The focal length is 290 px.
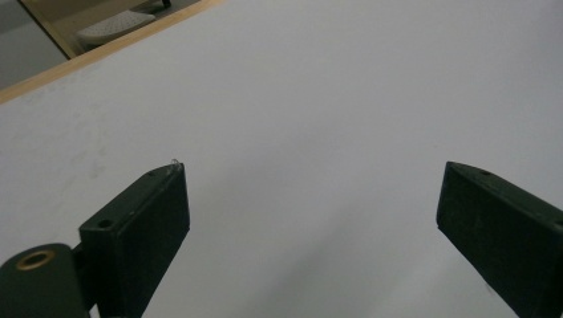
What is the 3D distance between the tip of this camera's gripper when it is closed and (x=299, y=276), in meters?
0.068

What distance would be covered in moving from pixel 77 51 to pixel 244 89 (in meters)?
1.288

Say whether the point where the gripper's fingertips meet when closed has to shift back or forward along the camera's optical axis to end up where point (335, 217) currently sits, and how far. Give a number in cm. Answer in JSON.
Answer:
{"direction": "forward", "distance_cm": 5.7}

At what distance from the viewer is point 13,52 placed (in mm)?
1044

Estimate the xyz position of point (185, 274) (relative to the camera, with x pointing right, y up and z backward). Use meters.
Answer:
(-0.055, -0.067, -0.164)

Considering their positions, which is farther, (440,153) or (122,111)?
(122,111)

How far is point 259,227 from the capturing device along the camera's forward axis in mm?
175

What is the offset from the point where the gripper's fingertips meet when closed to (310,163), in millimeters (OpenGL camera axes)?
(10, 4, -85)

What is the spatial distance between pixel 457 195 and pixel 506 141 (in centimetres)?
13.4

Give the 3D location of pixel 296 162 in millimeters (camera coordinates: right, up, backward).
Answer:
(10, -2, -200)

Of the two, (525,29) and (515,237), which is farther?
(525,29)

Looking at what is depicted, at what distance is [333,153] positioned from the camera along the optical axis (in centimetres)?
20.0

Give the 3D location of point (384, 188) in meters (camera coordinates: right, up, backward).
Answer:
(0.063, -0.018, -0.177)

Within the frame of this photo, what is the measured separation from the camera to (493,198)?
74mm

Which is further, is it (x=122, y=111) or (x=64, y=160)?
(x=122, y=111)

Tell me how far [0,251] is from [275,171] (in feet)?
0.634

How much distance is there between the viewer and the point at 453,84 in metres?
0.222

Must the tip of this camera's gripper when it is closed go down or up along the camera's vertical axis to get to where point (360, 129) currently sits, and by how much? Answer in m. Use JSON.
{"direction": "up", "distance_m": 0.029}

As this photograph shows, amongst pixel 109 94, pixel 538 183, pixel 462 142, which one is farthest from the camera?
pixel 109 94

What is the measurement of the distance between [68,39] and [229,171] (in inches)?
52.97

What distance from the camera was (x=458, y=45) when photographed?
0.818 feet

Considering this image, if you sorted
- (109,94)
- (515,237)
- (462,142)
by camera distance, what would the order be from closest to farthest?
(515,237) → (462,142) → (109,94)

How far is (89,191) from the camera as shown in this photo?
21.4 cm

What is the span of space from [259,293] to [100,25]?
1.856 m

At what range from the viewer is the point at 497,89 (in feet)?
0.693

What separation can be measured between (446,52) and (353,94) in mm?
94

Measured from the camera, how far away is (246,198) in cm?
18.9
